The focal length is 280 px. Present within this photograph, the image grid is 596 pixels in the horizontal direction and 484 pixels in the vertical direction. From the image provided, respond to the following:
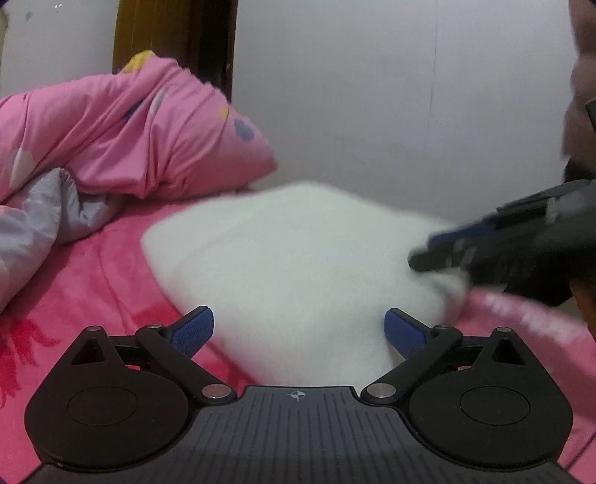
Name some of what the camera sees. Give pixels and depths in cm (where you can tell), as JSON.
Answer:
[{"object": "pink bed cover", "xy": [93, 283], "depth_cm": 23.7}, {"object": "rumpled pink duvet", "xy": [141, 127], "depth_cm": 34.6}, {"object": "white fleece garment", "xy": [298, 268]}]

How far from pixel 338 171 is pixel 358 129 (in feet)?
0.68

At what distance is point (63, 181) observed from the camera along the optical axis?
0.900 feet

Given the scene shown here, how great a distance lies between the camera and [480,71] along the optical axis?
61.5cm

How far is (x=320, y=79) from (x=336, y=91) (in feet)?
0.32

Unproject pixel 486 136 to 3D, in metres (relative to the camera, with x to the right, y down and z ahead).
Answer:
(0.596, -0.350, 0.690)

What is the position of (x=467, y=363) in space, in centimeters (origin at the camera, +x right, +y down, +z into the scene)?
(6.1, 4.2, 8.1)

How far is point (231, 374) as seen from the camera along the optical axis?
0.18 meters

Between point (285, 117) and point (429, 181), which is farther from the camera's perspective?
point (285, 117)

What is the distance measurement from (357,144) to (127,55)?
5.426ft

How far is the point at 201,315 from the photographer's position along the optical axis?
0.12 m

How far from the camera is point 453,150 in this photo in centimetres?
78.9

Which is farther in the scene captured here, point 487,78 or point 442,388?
point 487,78

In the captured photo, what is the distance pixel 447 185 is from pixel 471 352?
92.3 cm

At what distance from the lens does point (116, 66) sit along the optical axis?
49.10 inches

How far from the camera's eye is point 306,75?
1.07m

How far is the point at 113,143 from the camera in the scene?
31.8 centimetres

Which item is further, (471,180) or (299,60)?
(299,60)
